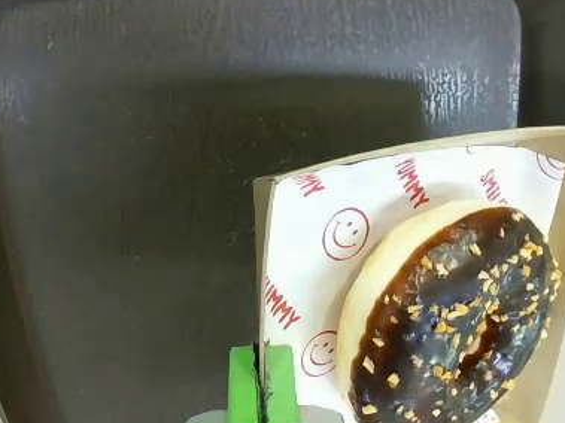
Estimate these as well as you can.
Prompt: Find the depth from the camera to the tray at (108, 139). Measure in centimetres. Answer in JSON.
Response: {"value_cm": 22.4}

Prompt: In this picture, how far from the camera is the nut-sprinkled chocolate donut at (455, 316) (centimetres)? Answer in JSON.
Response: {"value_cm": 15.7}

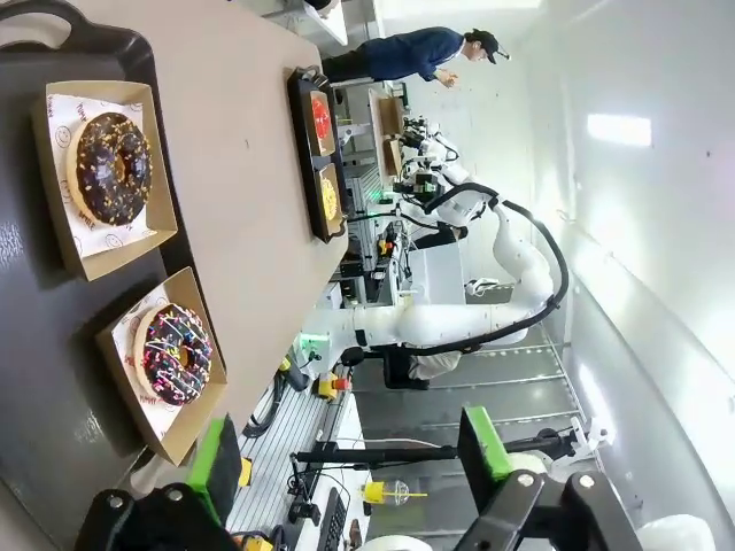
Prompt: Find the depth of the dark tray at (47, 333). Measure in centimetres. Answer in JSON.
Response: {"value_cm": 23.9}

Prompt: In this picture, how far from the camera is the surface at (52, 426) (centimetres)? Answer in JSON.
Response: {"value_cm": 22.9}

